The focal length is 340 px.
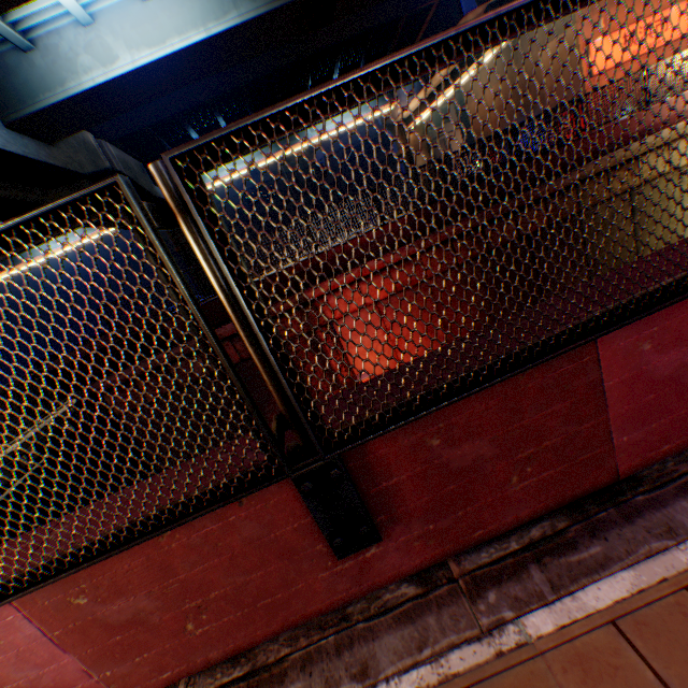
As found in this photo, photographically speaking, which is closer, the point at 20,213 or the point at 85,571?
the point at 85,571

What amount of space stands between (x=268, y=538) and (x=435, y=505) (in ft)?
2.86

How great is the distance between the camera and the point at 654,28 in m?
18.4

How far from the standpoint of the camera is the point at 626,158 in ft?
39.2

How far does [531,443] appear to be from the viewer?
177cm

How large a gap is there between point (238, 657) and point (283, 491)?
3.52 ft

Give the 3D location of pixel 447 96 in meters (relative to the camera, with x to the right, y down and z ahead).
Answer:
(6.98, -16.67, 23.14)

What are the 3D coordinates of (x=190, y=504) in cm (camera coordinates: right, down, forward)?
(-62, 66, 140)

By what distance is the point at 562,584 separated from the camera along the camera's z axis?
163 cm

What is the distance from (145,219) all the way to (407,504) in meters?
1.69

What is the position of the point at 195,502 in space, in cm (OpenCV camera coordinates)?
(-60, 64, 138)

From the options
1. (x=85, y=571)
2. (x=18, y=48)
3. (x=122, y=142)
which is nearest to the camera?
(x=85, y=571)

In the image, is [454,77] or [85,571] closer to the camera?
[85,571]

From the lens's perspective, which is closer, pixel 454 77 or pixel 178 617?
pixel 178 617

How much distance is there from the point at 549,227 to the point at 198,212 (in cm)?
1439

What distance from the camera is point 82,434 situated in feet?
40.1

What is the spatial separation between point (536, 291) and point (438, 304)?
13.0 feet

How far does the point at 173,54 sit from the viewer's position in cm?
993

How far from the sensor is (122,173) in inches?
656

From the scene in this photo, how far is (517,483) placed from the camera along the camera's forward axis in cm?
184

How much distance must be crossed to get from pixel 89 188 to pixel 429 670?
2288 mm

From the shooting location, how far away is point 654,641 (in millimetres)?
1355

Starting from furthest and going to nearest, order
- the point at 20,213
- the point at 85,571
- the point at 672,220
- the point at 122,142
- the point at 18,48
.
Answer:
the point at 122,142
the point at 672,220
the point at 20,213
the point at 18,48
the point at 85,571
